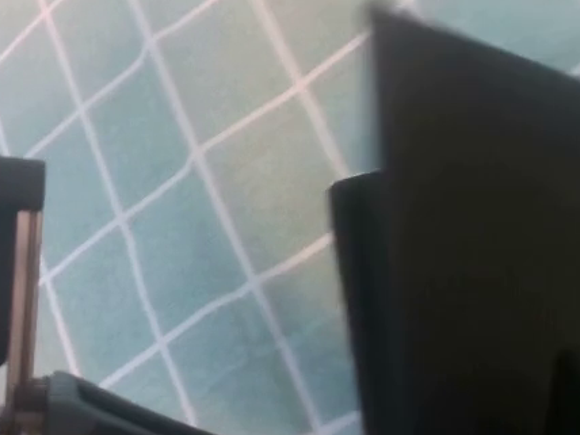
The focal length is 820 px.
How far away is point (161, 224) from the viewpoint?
32.4 cm

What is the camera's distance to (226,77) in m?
0.34

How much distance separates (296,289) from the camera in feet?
0.92

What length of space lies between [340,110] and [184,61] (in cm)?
8.3

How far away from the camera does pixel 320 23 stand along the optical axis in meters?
0.32

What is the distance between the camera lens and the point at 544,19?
27.4 cm

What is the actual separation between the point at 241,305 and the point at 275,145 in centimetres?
6.4

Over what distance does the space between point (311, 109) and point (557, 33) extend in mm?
91

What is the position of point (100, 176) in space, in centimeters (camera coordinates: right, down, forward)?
(-7.9, -1.7, 34.9)

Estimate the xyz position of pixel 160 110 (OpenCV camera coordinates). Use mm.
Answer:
(-54, -45, 349)

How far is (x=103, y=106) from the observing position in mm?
364

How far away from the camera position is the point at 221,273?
30.0 centimetres

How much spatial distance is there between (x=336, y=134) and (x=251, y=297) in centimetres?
6.7

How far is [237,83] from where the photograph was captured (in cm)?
33.4
